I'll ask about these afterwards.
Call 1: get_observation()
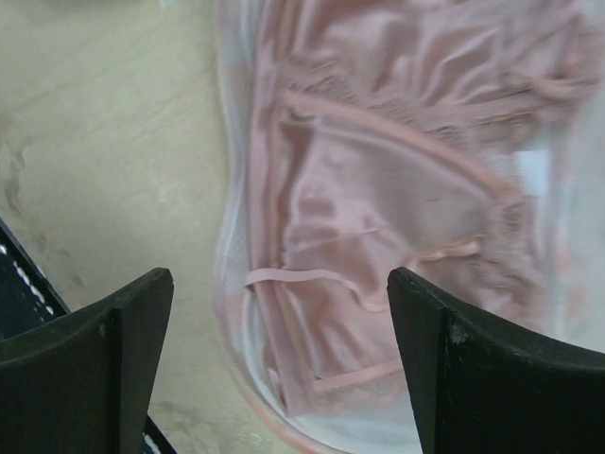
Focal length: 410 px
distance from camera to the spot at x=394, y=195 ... 198 millimetres.
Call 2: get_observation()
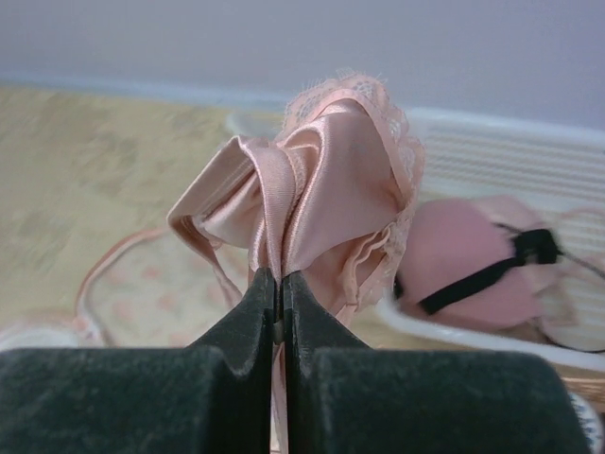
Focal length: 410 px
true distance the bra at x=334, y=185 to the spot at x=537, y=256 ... 378 millimetres.
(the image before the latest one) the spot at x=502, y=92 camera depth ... 194 millimetres.
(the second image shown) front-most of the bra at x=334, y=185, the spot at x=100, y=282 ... The bra at x=334, y=185.
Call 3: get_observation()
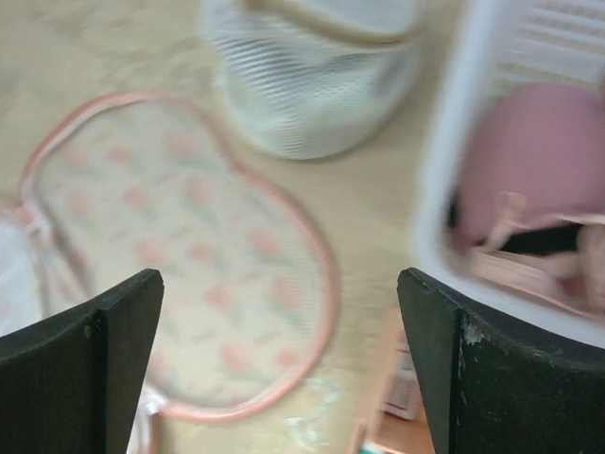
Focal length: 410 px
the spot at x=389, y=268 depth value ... 343 millimetres.
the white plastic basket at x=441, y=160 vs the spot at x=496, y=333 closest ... The spot at x=496, y=333.
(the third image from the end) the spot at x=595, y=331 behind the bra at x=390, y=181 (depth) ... 32 millimetres.
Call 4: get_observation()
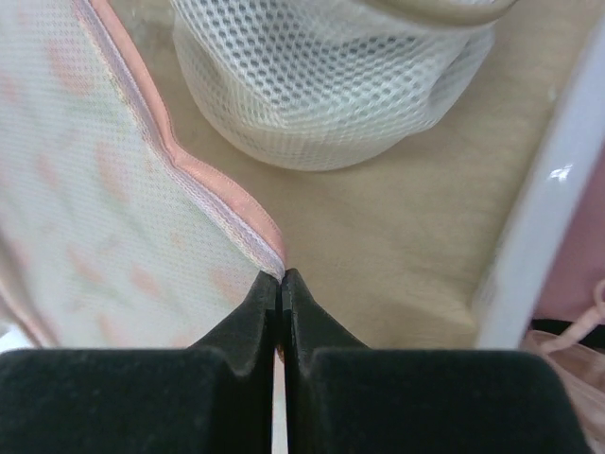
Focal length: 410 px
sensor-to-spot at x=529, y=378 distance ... 34 millimetres.
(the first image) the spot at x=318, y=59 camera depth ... 190 millimetres.
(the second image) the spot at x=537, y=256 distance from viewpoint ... 440 millimetres.
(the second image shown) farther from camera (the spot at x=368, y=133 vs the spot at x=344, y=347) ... The spot at x=368, y=133.
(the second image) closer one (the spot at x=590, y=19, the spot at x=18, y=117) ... The spot at x=590, y=19.
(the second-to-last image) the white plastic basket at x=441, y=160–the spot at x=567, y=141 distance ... 104 millimetres.
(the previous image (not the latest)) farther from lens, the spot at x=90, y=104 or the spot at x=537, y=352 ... The spot at x=90, y=104.
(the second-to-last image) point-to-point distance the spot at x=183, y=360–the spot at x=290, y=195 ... 169 millimetres.
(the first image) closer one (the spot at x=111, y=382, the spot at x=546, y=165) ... The spot at x=111, y=382.
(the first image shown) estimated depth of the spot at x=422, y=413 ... 117 millimetres.
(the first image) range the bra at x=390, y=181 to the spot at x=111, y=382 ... 147 millimetres.
